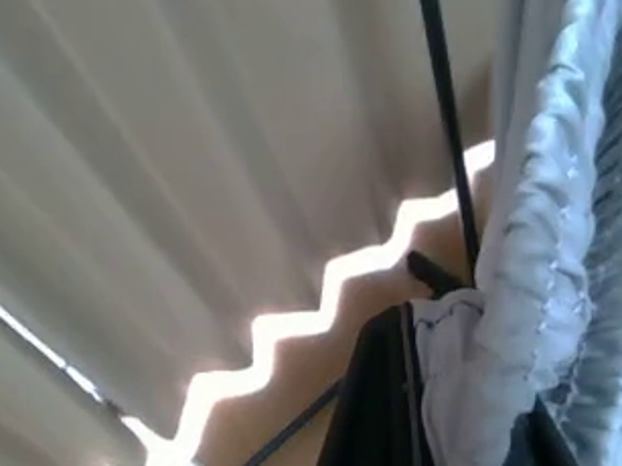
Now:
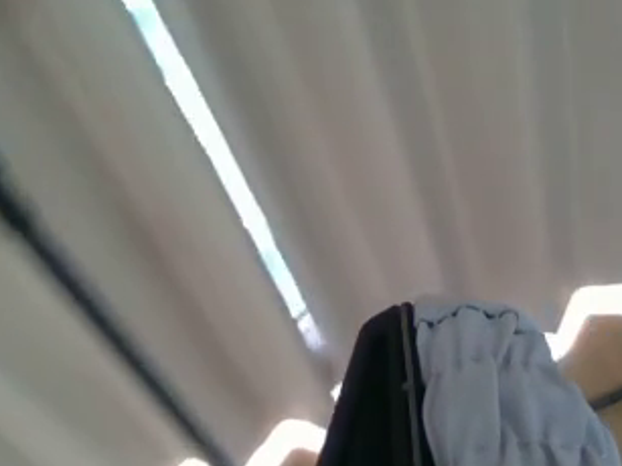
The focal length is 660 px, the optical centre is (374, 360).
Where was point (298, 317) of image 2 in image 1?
[64, 364]
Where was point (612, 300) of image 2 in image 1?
[360, 262]
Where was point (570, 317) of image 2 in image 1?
[328, 287]
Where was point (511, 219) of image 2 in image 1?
[238, 216]
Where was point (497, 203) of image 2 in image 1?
[219, 204]
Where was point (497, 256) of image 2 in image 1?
[238, 252]
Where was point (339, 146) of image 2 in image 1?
[38, 190]
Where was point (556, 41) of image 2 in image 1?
[218, 46]
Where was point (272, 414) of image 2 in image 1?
out of view
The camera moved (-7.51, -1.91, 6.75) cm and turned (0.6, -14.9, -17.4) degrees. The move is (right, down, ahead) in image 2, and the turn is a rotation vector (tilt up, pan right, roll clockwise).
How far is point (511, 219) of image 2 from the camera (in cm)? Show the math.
Match in image 1: (238, 216)
Lens distortion: small
With the camera's turn undone = (238, 216) rotated by (-0.6, 14.9, 17.4) degrees = (456, 217)
Shift in x = 456 − 511 = -55 px
Pixels from centre = 456 − 374 = 82 px
Depth = (focal length × move right − pixels from centre × move ahead) / shift = (660 × (-7.51) − 82 × 6.75) / (-55) = (-4956.6 − 553.5) / (-55) = -5510.1 / (-55) = 100.2 cm
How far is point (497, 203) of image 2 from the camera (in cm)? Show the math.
Match in image 1: (219, 204)
Lens distortion: small
With the camera's turn undone = (219, 204) rotated by (-0.6, 14.9, 17.4) degrees = (442, 201)
Shift in x = 442 − 497 = -55 px
Pixels from centre = 442 − 374 = 68 px
Depth = (focal length × move right − pixels from centre × move ahead) / shift = (660 × (-7.51) − 68 × 6.75) / (-55) = (-4956.6 − 459) / (-55) = -5415.6 / (-55) = 98.5 cm
